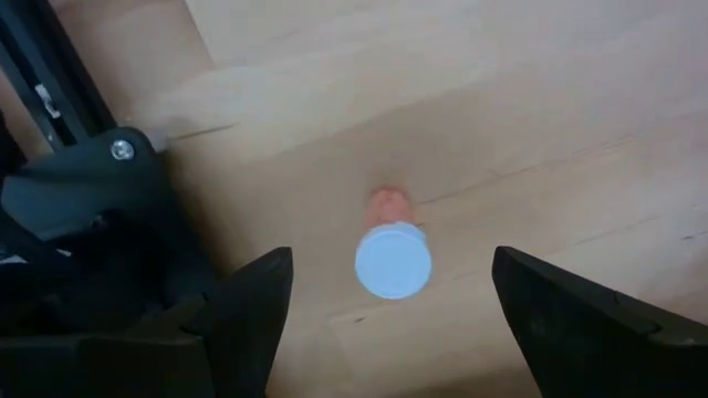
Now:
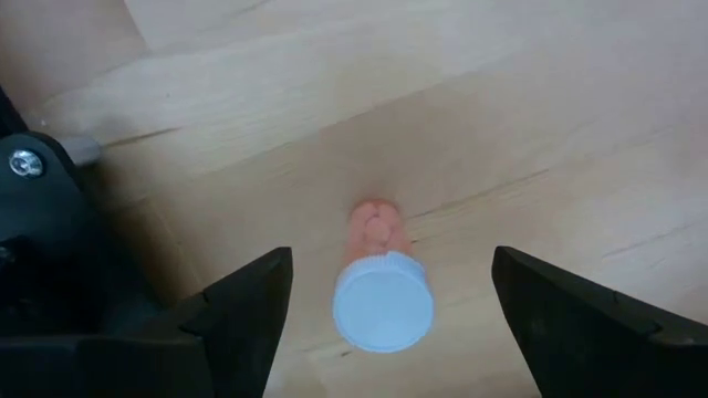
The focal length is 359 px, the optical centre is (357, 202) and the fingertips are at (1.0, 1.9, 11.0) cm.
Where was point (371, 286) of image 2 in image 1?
[385, 246]
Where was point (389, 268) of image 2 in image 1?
[398, 232]
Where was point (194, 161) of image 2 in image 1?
[241, 153]
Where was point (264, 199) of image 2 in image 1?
[298, 184]
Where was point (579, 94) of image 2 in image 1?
[563, 104]
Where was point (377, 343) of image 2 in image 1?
[387, 291]
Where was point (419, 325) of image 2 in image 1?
[420, 277]
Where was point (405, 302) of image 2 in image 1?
[410, 259]
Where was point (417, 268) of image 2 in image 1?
[420, 234]
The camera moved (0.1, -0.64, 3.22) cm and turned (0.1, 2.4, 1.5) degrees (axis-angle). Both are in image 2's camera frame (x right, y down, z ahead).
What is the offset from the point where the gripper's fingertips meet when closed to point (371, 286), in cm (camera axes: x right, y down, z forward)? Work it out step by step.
Match in image 1: (385, 246)
Lens distortion: small
Corrected for the turn = (385, 246) rotated by (-0.1, -2.4, -1.5) degrees = (371, 246)
Disparity in y = 246 − 286 = -40 px
Pixels from centre = 246 − 202 = 44 px
Depth = (focal length × move down − pixels from centre × move ahead) / disparity = (359 × (-0.64) − 44 × 3.22) / (-40) = (-229.76 − 141.68) / (-40) = -371.44 / (-40) = 9.3 cm
Right of the camera = (x − centre x) × depth / focal length = (371 − 357) × 9.3 / 359 = 0.4 cm
Down from the camera = (y − centre y) × depth / focal length = (286 − 202) × 9.3 / 359 = 2.2 cm
Offset = (right, down, depth) − fingertips = (0.4, 2.2, 9.3) − (1.0, 1.9, 11.0) = (-0.6, 0.3, -1.7) cm
Is that point where the fingertips would close? yes
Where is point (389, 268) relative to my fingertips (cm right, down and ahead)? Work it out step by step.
Match in image 1: (398, 232)
Lens distortion: small
Corrected for the turn = (398, 232) rotated by (-0.1, -2.4, -1.5) degrees = (384, 232)
Disparity in y = 232 − 268 = -36 px
Pixels from centre = 232 − 202 = 30 px
Depth = (focal length × move down − pixels from centre × move ahead) / disparity = (359 × (-0.64) − 30 × 3.22) / (-36) = (-229.76 − 96.6) / (-36) = -326.36 / (-36) = 9.1 cm
Right of the camera = (x − centre x) × depth / focal length = (389 − 357) × 9.1 / 359 = 0.8 cm
Down from the camera = (y − centre y) × depth / focal length = (268 − 202) × 9.1 / 359 = 1.7 cm
Offset = (right, down, depth) − fingertips = (0.8, 1.7, 9.1) − (1.0, 1.9, 11.0) = (-0.2, -0.2, -1.9) cm
Is that point where the fingertips would close? yes
